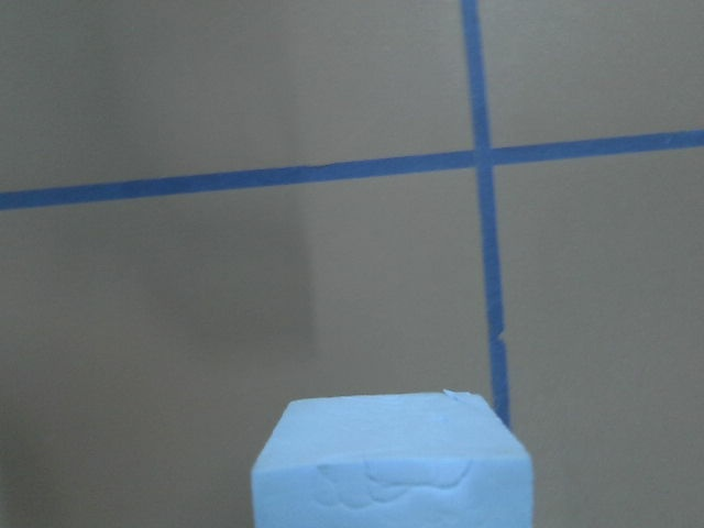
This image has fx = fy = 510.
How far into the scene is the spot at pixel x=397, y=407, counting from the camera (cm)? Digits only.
15.4
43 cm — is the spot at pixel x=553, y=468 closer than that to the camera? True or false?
True
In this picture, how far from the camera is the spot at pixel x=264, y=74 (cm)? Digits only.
27.8
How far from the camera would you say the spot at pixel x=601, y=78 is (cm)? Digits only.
27.8
